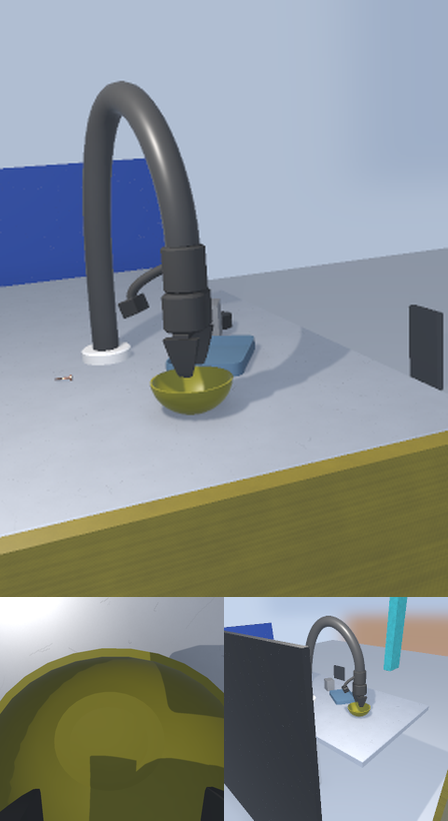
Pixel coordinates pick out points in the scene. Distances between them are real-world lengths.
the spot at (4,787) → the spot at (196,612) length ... 130 millimeters
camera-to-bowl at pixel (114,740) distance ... 151 millimeters
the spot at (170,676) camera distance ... 115 millimeters
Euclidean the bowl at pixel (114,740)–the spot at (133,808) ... 43 millimeters
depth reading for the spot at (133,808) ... 157 millimeters
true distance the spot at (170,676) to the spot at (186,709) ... 25 millimeters
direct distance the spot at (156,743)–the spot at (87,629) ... 75 millimeters
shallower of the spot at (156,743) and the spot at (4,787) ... The spot at (4,787)
